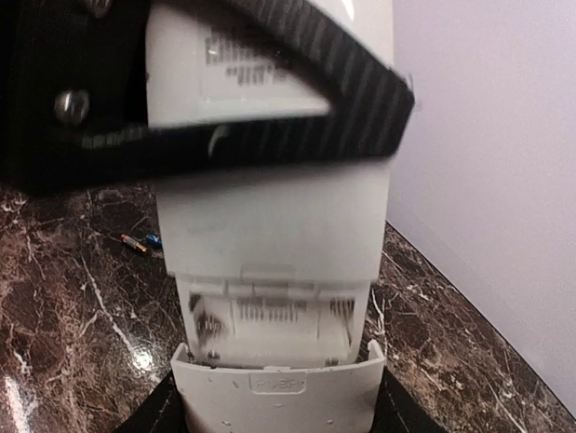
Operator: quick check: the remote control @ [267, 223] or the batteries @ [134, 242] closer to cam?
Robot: The remote control
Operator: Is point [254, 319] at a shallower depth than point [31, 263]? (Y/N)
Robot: Y
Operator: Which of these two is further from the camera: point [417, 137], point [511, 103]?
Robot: Point [417, 137]
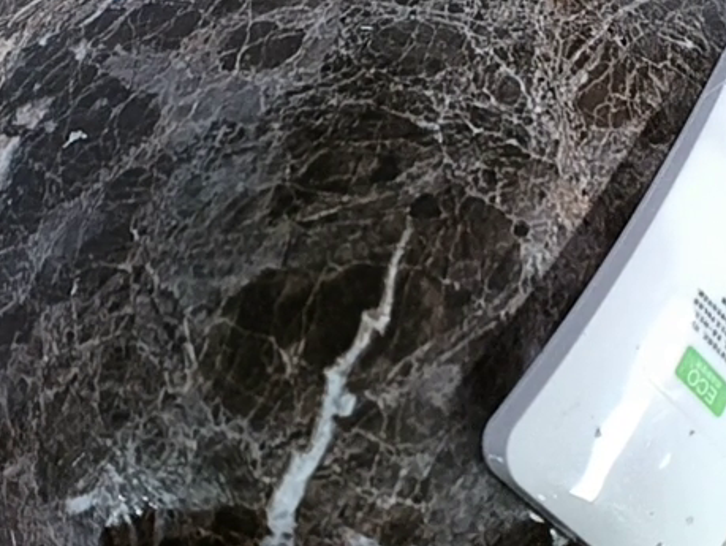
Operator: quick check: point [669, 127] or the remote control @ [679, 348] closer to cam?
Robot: The remote control @ [679, 348]
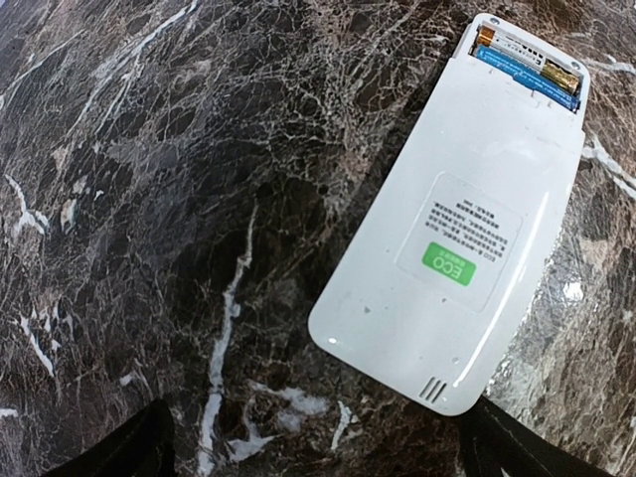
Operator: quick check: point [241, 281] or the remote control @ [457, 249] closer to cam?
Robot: The remote control @ [457, 249]
